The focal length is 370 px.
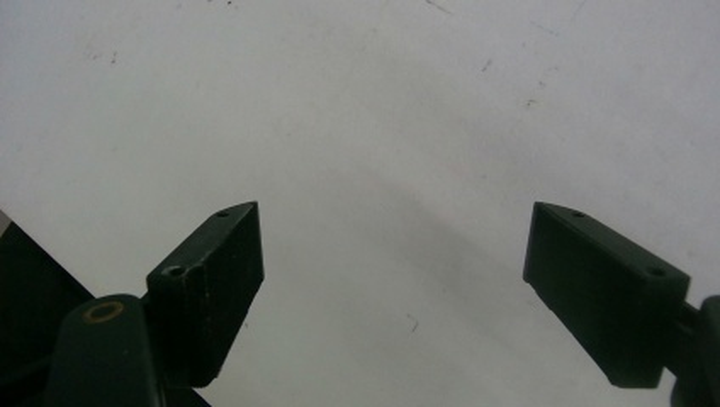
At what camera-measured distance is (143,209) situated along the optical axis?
0.211m

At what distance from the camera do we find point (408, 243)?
17.5 cm

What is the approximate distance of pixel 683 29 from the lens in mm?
156

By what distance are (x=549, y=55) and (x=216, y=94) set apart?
171 mm

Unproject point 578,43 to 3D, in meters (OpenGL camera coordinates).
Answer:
(0.099, 0.072, -0.165)

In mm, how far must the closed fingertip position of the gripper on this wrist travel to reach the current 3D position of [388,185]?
69

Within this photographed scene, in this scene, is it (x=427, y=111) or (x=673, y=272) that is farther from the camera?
(x=427, y=111)

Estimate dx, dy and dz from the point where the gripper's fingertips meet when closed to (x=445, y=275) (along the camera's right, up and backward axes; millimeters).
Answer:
(31, -27, -57)

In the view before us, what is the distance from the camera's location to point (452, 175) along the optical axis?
173mm

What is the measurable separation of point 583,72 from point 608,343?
134mm

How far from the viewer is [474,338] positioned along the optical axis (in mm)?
164

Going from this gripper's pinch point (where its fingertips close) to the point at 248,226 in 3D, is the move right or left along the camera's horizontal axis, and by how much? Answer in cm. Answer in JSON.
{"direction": "left", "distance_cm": 3.7}

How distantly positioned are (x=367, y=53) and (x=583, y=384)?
0.589ft

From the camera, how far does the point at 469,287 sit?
0.167 meters

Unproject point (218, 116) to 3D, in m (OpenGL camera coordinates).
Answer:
(-0.078, 0.048, -0.204)

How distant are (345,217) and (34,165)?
0.681 ft

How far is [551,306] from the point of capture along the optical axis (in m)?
0.094

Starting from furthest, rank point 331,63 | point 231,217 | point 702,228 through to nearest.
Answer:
point 331,63 > point 702,228 > point 231,217

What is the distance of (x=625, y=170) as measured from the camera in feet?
0.513

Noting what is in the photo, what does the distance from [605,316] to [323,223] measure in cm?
13.0

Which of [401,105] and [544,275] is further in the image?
[401,105]

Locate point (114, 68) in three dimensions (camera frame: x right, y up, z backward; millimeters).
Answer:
(-150, 82, -224)

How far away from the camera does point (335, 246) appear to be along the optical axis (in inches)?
7.19

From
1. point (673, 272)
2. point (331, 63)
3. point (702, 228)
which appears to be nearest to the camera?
point (673, 272)

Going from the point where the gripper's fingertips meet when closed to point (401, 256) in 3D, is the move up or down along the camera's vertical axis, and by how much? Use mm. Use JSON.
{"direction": "down", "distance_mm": 19}
